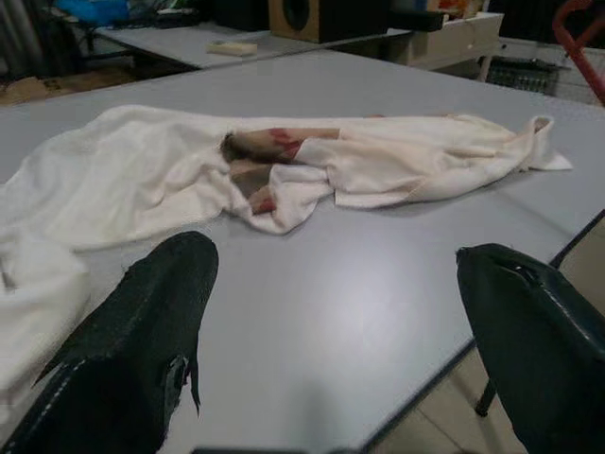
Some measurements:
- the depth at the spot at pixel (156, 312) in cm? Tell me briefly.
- Estimated at 6.6cm.
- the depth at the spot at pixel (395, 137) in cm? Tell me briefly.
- Estimated at 41.2cm.
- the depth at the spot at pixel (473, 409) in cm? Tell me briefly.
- Estimated at 96.4cm.
